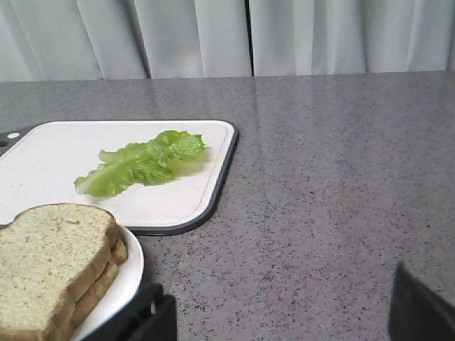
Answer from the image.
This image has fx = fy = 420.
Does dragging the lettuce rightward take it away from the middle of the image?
No.
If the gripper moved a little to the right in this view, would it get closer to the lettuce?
No.
